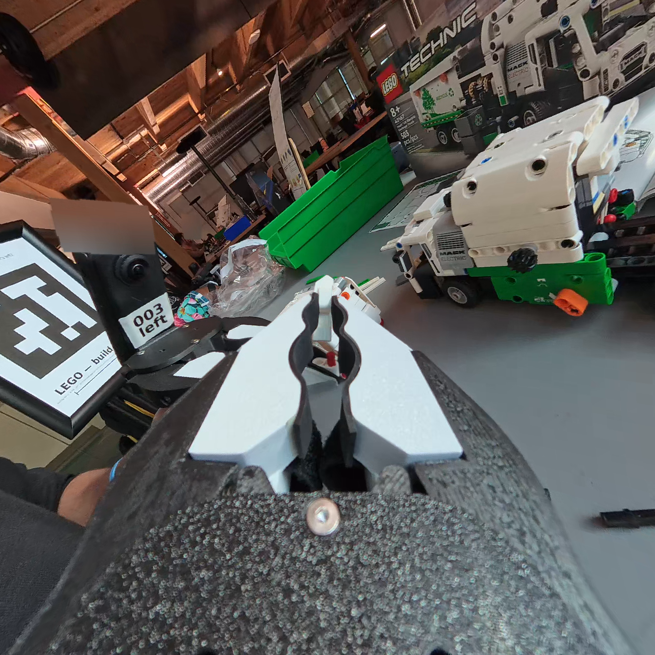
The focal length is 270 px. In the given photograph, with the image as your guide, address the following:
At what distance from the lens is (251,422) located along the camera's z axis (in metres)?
0.071

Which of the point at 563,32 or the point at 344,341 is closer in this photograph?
the point at 344,341

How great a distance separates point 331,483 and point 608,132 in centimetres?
22.6

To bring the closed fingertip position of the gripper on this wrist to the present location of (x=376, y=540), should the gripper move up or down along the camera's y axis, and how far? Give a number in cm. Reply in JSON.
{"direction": "down", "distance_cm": 5.1}

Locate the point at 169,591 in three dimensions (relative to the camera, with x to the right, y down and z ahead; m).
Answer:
(-0.024, 0.040, 0.041)

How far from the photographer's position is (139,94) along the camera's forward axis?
10.031 ft

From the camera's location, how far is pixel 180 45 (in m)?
3.072

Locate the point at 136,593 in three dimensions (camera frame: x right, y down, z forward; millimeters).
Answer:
(-28, 40, 41)

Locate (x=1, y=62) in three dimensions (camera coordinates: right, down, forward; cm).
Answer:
(-298.4, -242.2, 251.6)

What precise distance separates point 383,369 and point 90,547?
76 mm

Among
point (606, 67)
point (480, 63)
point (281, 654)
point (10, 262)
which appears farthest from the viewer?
point (10, 262)

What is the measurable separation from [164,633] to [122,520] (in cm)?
2.3

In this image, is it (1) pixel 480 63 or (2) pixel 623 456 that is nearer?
(2) pixel 623 456

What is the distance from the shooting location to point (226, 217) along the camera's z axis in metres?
3.081

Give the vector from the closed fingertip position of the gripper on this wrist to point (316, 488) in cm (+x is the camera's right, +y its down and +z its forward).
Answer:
(-0.6, 11.6, 2.0)

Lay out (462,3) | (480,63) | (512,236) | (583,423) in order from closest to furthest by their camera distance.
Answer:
(583,423) → (512,236) → (462,3) → (480,63)

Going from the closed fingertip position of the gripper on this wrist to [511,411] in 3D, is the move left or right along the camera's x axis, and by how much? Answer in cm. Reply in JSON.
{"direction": "right", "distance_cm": 10.2}

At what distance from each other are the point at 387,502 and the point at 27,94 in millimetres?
4630

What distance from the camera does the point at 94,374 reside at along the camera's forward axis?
471mm

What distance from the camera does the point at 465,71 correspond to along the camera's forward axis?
356mm

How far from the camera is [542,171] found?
0.422ft

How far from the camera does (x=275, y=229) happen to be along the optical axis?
674 millimetres

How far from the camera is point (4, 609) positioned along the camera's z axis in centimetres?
16.4

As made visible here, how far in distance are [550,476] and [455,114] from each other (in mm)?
476

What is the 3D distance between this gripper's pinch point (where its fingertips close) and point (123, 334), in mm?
154

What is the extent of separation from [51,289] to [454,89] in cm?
71.0

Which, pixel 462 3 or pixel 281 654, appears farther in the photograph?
pixel 462 3
